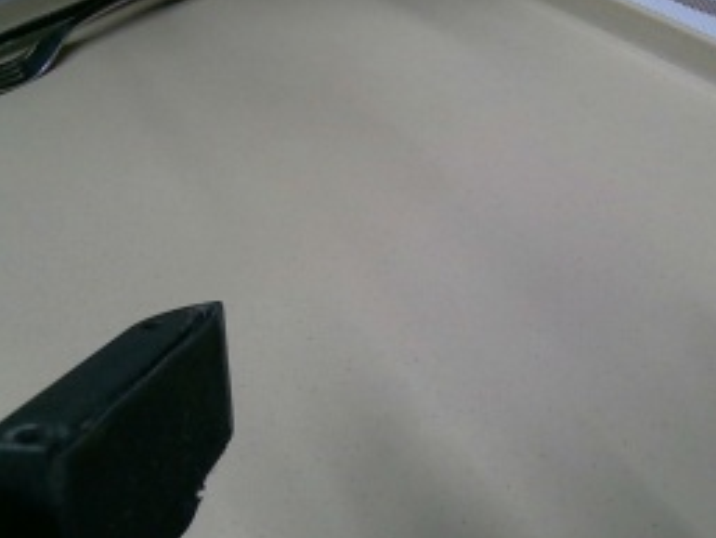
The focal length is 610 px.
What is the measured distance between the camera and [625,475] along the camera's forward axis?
0.123 m

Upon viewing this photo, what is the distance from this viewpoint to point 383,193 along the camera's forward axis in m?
0.193

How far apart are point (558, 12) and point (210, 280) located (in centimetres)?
16.5

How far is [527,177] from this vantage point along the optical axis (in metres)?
0.182

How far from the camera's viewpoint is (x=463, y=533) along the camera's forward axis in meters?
0.126

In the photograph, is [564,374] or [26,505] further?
[564,374]

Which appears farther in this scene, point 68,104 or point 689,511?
point 68,104

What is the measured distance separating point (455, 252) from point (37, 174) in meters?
0.162

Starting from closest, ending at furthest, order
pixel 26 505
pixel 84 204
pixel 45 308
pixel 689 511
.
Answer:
1. pixel 26 505
2. pixel 689 511
3. pixel 45 308
4. pixel 84 204

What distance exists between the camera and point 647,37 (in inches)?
7.95

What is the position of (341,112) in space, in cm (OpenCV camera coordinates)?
(-0.5, -5.6, 22.3)

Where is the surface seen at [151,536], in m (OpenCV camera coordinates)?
(-0.023, 0.030, 0.072)

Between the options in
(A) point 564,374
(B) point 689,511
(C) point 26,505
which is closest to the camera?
(C) point 26,505

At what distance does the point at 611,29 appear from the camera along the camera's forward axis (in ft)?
0.697

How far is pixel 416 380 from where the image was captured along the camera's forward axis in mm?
150

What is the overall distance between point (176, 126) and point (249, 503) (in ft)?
0.494

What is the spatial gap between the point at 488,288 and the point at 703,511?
0.074m

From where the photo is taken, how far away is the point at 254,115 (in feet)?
0.766

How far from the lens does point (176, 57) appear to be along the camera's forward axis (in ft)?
0.891

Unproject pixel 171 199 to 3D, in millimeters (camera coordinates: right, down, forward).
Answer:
(-61, -23, 215)

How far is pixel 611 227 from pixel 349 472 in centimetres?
9.6

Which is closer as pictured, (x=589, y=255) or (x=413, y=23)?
(x=589, y=255)

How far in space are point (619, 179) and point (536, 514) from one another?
0.101 meters
